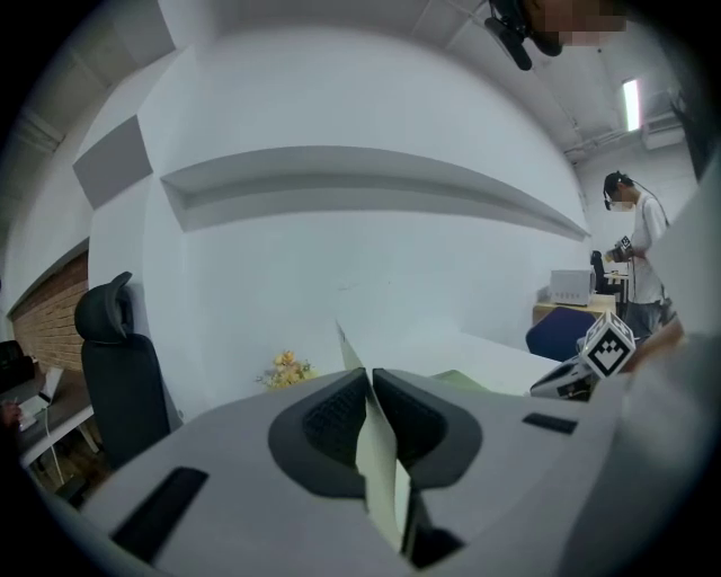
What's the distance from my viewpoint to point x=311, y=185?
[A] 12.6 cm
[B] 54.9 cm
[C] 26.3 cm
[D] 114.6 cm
[B] 54.9 cm
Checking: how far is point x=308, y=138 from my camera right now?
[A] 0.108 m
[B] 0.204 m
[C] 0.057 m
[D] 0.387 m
[D] 0.387 m
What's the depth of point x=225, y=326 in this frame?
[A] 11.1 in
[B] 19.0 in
[B] 19.0 in
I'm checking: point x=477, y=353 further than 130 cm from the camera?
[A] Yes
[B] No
[B] No
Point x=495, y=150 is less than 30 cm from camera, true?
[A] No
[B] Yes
[A] No
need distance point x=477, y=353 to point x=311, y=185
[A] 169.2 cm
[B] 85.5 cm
[B] 85.5 cm
